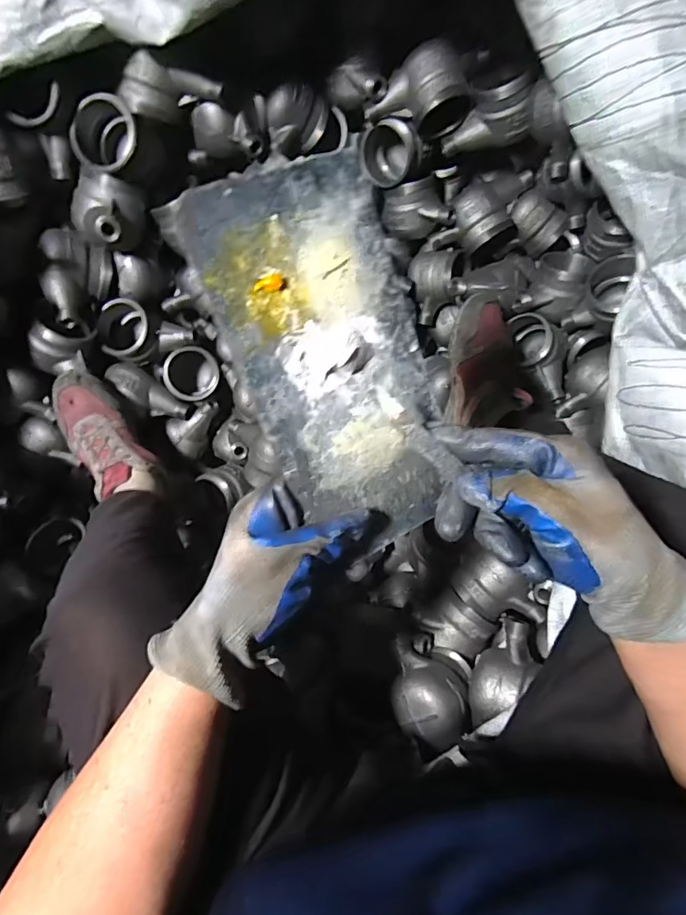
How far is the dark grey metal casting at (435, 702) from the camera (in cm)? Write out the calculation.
Opposite edges: (434, 650), (434, 752)
Actual size ≈ 11.3 cm
Size in the image = 752 − 650 = 102 px
Focal length ≈ 480 px
Depth = focal length × actual size ÷ size in the image = 480 × 11.3 ÷ 102 = 53.2 cm
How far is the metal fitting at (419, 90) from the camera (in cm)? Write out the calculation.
Opposite edges: (436, 40), (375, 121)
Actual size ≈ 12.8 cm
Size in the image = √((436 − 375)² + (121 − 40)²) = 101 px
Depth = focal length × actual size ÷ size in the image = 480 × 12.8 ÷ 101 = 60.8 cm
